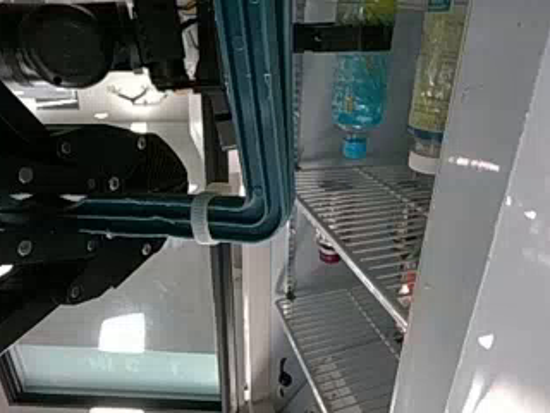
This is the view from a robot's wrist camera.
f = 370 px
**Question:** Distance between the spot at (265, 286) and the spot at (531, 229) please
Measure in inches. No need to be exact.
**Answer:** approx. 25 in

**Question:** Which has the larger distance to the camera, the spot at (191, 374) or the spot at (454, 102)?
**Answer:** the spot at (191, 374)

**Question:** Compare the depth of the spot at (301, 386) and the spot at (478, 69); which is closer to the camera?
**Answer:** the spot at (478, 69)

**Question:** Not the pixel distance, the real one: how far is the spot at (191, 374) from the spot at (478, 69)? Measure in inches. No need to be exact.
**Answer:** approx. 34 in

